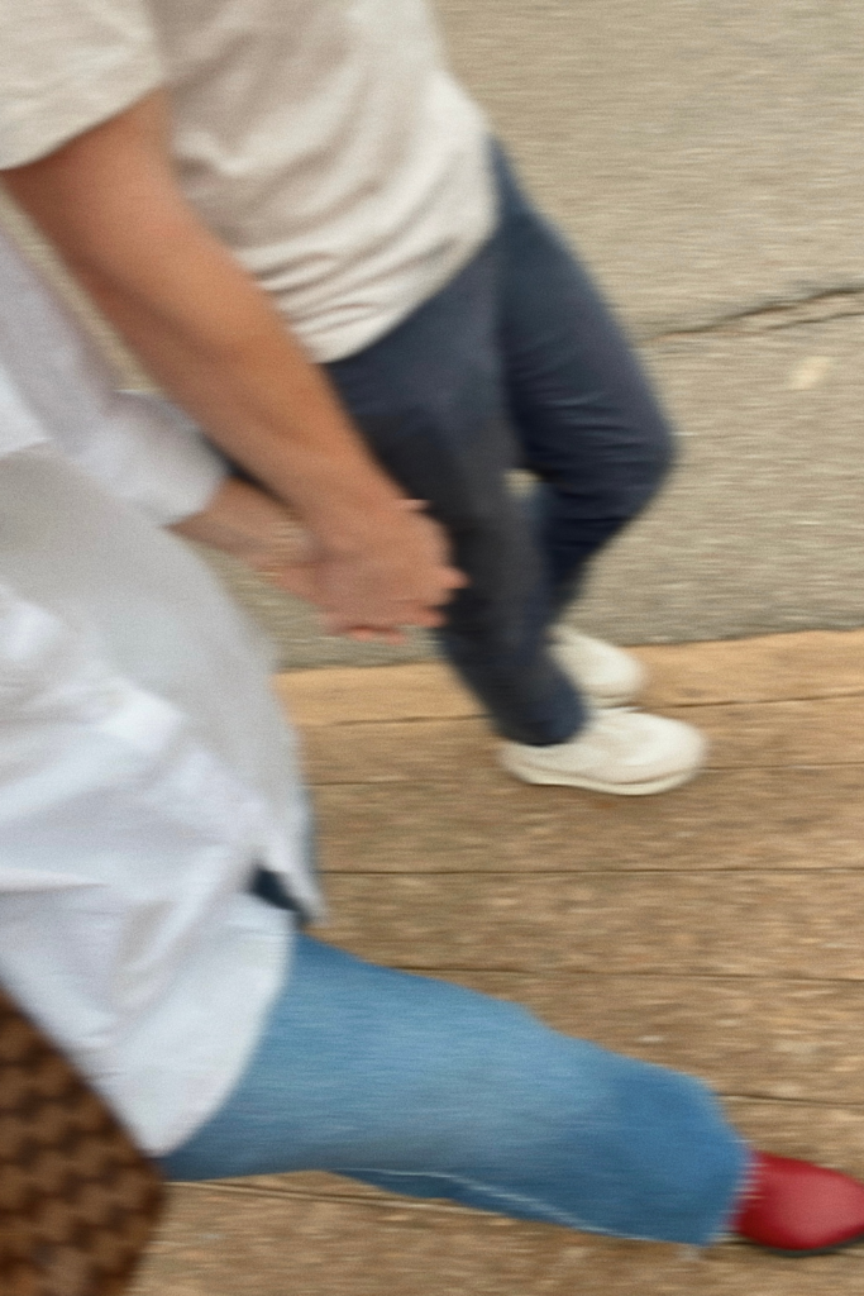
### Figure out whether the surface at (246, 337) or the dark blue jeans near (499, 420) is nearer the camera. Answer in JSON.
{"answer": "surface at (246, 337)"}

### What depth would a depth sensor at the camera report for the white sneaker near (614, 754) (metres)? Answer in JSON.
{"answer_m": 3.08}

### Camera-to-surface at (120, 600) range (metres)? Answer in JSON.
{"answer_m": 2.14}

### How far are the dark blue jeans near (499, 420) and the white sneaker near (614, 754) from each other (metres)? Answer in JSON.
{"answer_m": 0.64}

